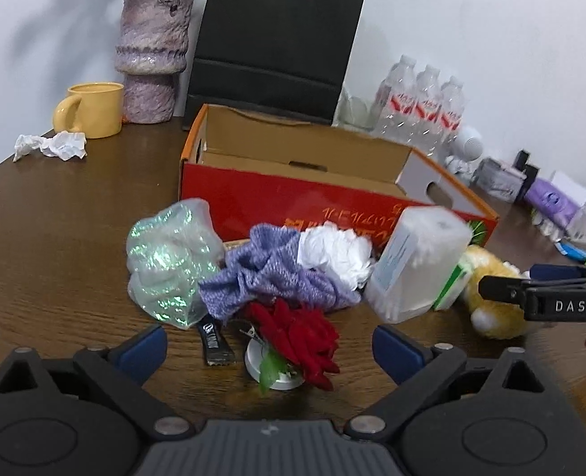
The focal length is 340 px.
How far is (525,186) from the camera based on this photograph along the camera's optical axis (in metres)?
0.72

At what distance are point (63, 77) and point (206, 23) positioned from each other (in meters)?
0.37

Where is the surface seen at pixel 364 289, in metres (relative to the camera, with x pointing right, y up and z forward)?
(0.058, -0.041, 0.265)

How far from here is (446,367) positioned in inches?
3.25

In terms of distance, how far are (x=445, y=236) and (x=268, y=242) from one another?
0.453ft

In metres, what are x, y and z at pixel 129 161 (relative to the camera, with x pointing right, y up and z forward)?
(-0.213, 0.101, 0.393)

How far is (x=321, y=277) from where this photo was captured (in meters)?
0.18

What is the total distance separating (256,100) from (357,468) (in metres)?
0.57

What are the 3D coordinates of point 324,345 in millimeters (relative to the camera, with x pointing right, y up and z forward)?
(16, -54, 163)

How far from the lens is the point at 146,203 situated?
31.8cm

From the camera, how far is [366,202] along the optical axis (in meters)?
0.28

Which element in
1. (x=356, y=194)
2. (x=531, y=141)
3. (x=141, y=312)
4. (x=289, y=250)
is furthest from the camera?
(x=531, y=141)

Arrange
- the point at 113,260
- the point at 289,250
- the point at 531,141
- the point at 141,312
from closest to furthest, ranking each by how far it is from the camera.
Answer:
the point at 289,250 < the point at 141,312 < the point at 113,260 < the point at 531,141

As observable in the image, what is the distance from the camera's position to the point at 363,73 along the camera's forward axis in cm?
63.6

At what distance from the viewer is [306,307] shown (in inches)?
6.81

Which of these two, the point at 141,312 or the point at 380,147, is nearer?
the point at 141,312

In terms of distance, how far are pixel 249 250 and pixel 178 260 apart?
56 millimetres

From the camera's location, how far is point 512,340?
0.872 ft

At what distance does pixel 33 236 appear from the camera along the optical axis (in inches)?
9.05

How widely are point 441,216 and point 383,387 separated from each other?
136mm

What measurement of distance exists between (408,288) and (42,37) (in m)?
0.83

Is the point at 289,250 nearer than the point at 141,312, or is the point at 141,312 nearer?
the point at 289,250

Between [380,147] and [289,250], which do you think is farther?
[380,147]
